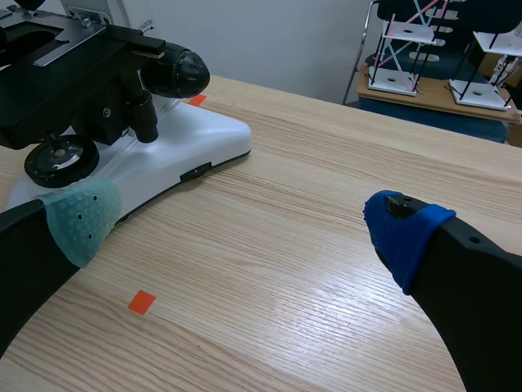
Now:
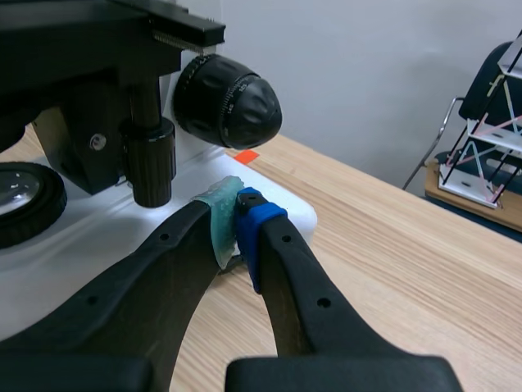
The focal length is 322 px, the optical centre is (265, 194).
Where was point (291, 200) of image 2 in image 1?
[231, 123]
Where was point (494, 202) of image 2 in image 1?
[413, 91]
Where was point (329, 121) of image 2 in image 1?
[267, 47]
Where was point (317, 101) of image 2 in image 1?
[251, 29]
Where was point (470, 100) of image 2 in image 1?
[384, 2]
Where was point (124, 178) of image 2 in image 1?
[125, 131]
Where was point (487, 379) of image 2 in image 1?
[360, 196]
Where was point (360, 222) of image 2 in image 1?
[284, 128]
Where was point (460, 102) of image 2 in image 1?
[376, 4]
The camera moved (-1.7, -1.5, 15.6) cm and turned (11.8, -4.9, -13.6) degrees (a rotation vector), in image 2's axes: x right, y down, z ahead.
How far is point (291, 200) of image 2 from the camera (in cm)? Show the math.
Match in image 1: (231, 123)
Lens distortion: small
With the camera's turn undone = (231, 123) rotated by (-11.8, 4.9, 13.6) degrees = (268, 187)
Parallax in x = 268 - 291 = -23 px
Pixels from centre = 268 - 265 = 3 px
Depth = (focal length * move right - pixels from centre * move ahead) / parallax = (322 * (-1.7) - 3 * 15.6) / (-23) = (-547.4 - 46.8) / (-23) = -594.2 / (-23) = 25.8 cm
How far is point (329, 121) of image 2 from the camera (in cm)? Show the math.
Match in image 1: (267, 47)
Lens distortion: small
With the camera's turn undone = (267, 47) rotated by (-11.8, 4.9, 13.6) degrees = (318, 127)
Parallax in x = 318 - 329 = -11 px
Pixels from centre = 318 - 265 = 53 px
Depth = (focal length * move right - pixels from centre * move ahead) / parallax = (322 * (-1.7) - 53 * 15.6) / (-11) = (-547.4 - 826.8) / (-11) = -1374.2 / (-11) = 124.9 cm
